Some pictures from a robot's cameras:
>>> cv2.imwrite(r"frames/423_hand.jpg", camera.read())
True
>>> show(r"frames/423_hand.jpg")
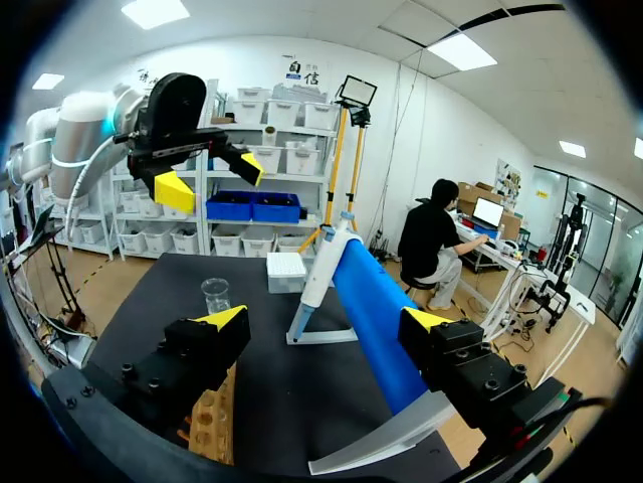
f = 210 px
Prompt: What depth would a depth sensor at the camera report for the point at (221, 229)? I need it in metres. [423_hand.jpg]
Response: 2.04

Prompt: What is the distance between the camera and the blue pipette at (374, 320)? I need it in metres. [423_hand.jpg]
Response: 0.18

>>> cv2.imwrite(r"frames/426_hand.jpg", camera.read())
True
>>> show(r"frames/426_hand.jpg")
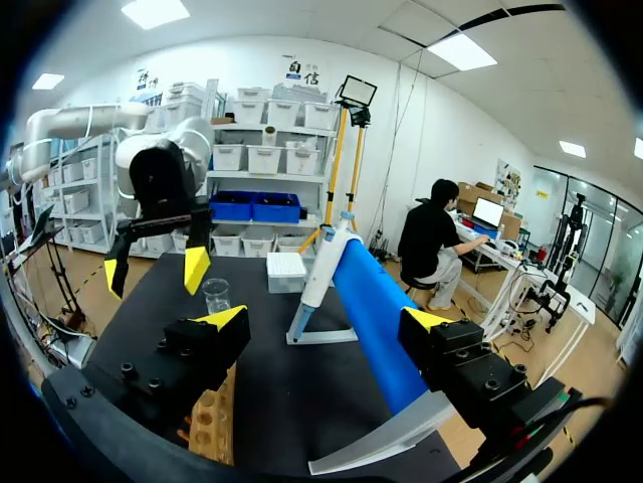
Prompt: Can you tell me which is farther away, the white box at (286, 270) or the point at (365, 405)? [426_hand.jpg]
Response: white box at (286, 270)

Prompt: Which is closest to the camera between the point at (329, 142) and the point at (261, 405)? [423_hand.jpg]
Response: point at (261, 405)

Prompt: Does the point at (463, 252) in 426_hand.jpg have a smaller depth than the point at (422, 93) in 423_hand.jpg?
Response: Yes.

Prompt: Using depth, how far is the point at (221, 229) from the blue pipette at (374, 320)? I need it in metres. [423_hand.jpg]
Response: 2.18

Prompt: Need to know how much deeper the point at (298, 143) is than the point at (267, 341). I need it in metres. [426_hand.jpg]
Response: 1.22

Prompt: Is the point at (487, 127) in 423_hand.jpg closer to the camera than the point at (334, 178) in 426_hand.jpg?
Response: No.

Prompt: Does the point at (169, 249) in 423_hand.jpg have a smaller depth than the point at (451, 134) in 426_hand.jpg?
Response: Yes.

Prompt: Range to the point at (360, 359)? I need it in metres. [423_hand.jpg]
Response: 0.38

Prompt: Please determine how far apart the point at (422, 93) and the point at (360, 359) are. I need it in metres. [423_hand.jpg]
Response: 3.07

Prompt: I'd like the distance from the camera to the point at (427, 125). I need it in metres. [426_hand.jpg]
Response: 2.36

